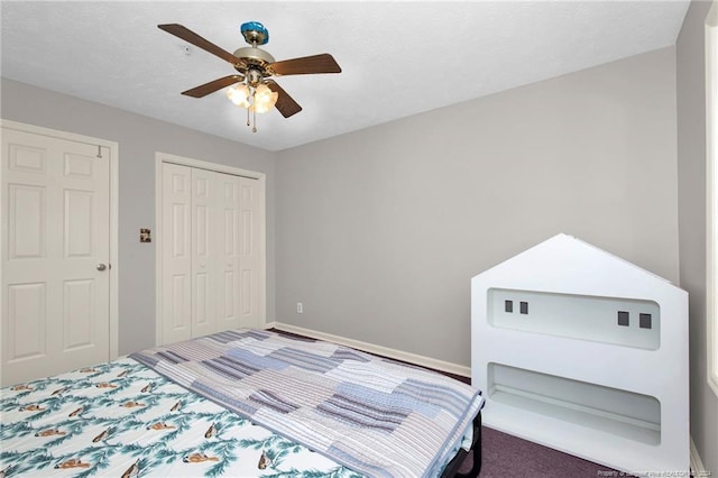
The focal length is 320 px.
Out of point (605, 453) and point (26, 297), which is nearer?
point (605, 453)

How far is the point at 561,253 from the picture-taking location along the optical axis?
1.96 meters

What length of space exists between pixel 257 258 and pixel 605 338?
12.5 feet

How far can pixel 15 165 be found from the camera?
2.62 metres

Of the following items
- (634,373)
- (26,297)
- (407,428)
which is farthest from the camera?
(26,297)

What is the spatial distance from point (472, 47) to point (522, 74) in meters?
0.60

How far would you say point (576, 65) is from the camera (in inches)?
92.9

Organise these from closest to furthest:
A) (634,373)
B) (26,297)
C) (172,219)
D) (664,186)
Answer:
(634,373)
(664,186)
(26,297)
(172,219)

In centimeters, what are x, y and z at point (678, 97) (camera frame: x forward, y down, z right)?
(206, -90, 203)

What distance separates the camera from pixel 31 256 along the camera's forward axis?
270cm

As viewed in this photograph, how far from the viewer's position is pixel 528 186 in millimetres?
2635

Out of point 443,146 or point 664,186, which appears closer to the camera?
point 664,186

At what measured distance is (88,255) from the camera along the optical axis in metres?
3.00

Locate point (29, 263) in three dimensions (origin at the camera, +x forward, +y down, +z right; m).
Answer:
(2.69, 0.20, -2.73)

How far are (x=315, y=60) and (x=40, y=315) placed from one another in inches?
123

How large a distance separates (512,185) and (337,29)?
1.80 meters

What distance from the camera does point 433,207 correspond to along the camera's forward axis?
313 cm

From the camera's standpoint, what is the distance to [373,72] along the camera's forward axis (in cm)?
246

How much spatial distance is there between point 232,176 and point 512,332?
3.60 metres

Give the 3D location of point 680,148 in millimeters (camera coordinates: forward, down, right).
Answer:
(2016, -562, 1999)

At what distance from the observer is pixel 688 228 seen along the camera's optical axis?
6.11 feet

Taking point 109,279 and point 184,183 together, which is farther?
point 184,183

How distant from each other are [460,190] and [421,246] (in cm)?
65
